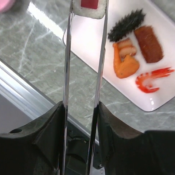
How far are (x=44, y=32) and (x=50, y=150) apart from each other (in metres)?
0.291

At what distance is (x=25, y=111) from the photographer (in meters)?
0.414

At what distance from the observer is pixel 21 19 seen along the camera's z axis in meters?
0.318

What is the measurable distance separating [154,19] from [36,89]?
12.21 inches

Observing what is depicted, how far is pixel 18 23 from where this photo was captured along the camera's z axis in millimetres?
321

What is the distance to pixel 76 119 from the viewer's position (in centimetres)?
39.2

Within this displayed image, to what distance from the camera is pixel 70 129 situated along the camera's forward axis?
0.402 metres

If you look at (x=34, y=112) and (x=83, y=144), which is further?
(x=34, y=112)

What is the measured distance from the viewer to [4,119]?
0.442 m

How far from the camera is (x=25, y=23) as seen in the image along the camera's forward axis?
0.319 metres

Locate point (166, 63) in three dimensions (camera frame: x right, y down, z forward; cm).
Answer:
(15.4, -4.7, 28.0)

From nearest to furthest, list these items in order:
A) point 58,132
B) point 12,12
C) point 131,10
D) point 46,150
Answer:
point 46,150 → point 58,132 → point 131,10 → point 12,12

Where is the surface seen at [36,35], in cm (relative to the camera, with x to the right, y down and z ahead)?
(-11.7, -11.9, 32.5)

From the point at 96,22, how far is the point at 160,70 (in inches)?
6.17

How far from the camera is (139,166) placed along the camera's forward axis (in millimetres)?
38

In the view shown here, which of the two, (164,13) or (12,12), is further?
(12,12)

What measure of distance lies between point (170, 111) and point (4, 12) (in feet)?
1.447

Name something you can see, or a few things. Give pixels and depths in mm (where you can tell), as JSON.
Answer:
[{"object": "brown sausage", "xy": [148, 44], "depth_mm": 262}, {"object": "shrimp", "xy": [150, 78], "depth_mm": 290}, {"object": "red-centred sushi roll", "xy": [90, 7]}]
